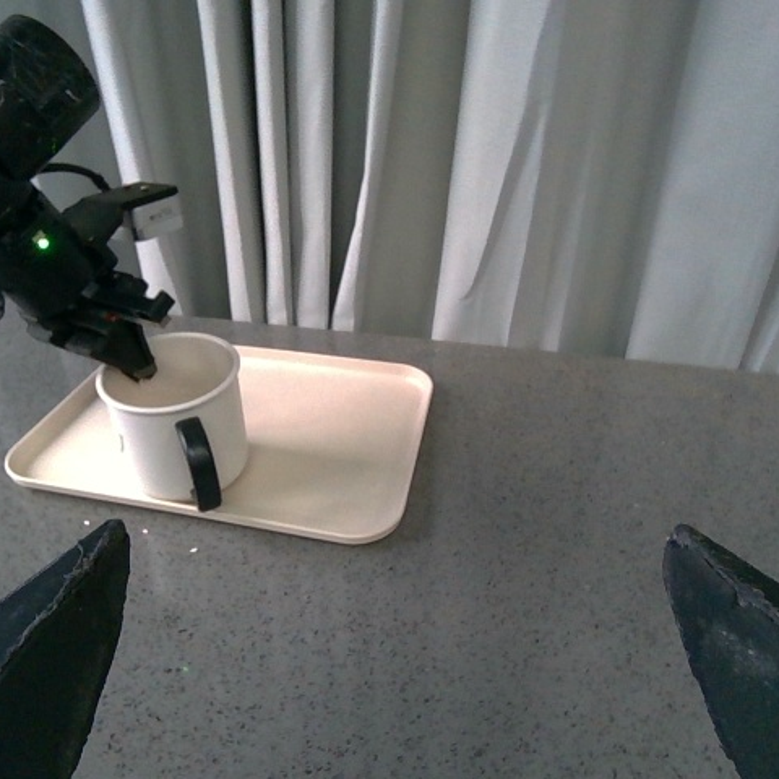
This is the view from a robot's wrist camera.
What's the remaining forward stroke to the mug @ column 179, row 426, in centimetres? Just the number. 26.8
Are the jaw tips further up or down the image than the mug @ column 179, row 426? down
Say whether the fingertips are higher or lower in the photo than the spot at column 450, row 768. higher
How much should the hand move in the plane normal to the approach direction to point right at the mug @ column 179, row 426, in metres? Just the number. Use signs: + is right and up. [-0.113, -0.150]
